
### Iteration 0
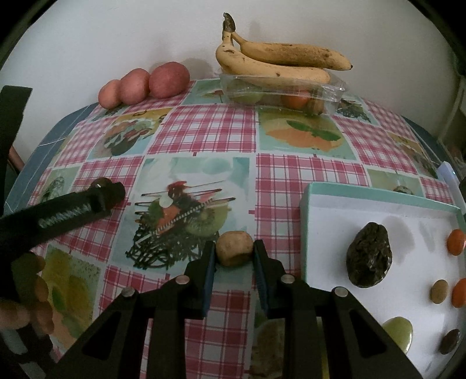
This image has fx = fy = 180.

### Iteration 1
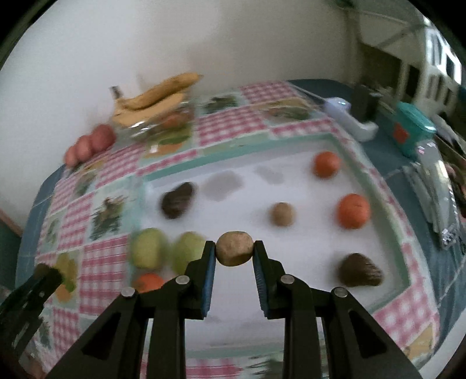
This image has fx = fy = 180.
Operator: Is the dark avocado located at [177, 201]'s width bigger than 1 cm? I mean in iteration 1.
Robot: yes
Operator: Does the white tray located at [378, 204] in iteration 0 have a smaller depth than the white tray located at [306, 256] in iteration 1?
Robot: yes
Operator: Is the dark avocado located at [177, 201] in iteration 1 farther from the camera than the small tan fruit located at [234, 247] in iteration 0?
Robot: yes
